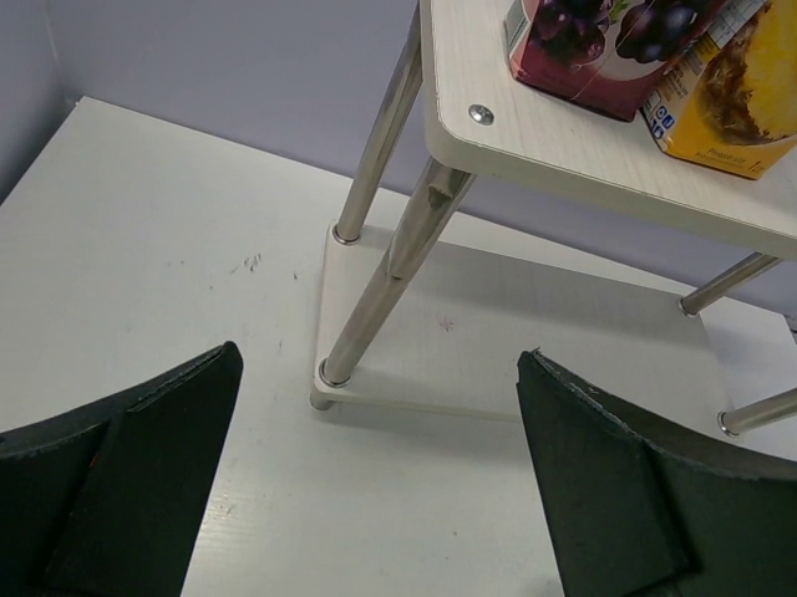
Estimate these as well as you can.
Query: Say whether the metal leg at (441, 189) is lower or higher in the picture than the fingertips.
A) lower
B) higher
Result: B
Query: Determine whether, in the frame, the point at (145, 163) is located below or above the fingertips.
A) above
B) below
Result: A
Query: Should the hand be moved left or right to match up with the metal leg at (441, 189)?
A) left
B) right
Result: B
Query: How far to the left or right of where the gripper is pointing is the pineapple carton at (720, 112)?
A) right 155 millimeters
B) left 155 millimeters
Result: A
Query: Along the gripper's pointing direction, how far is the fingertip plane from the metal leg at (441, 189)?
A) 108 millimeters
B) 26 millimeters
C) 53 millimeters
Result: A
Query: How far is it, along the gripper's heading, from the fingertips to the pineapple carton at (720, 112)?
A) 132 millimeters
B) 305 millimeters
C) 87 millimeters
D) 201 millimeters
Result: A
